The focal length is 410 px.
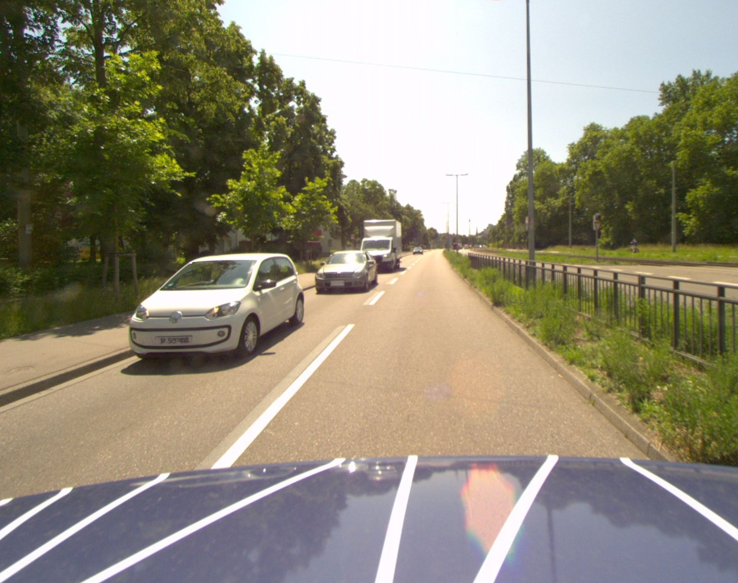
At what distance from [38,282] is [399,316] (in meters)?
10.9

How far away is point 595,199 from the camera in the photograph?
6080 cm

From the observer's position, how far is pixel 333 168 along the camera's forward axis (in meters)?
38.3

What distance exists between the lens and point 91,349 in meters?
7.36

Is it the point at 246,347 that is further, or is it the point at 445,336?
the point at 445,336

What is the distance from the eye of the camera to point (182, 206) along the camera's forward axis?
26139mm

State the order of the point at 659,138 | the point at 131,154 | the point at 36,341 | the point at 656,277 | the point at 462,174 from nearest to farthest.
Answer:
the point at 36,341 < the point at 131,154 < the point at 656,277 < the point at 462,174 < the point at 659,138

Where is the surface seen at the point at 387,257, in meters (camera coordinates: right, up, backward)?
(1.21, 2.01, -24.25)

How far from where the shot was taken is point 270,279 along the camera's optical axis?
763cm

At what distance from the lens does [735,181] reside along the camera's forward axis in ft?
146

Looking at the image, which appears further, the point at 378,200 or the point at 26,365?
the point at 378,200

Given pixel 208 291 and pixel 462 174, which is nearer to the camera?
pixel 208 291

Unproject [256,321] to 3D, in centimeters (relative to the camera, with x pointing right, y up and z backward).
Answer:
(-163, -43, -649)

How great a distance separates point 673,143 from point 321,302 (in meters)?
66.1

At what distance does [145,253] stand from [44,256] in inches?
135

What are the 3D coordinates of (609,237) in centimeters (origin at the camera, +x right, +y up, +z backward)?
(4133, 907, -6645)

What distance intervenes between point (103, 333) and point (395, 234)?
20136mm

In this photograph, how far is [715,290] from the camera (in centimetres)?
1293

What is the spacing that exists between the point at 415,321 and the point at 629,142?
6304cm

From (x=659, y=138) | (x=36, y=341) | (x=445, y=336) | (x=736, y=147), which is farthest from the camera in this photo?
(x=659, y=138)

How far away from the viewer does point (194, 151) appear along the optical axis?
2272cm

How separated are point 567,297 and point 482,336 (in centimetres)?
312

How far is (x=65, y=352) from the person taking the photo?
7.19m
